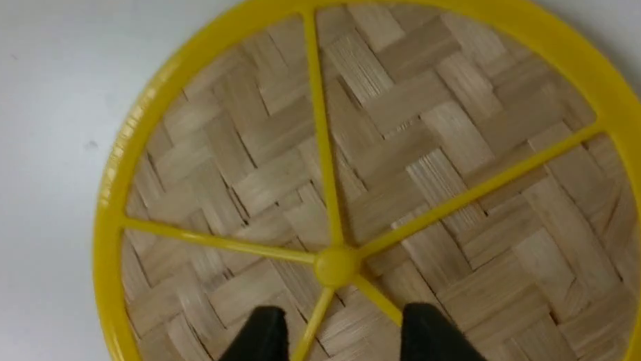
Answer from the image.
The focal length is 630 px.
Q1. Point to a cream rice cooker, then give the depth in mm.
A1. I can't find the cream rice cooker in this picture.

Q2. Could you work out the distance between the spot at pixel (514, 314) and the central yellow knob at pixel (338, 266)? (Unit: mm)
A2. roughly 61 millimeters

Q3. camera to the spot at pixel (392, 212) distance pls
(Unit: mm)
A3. Estimated at 218 millimeters.

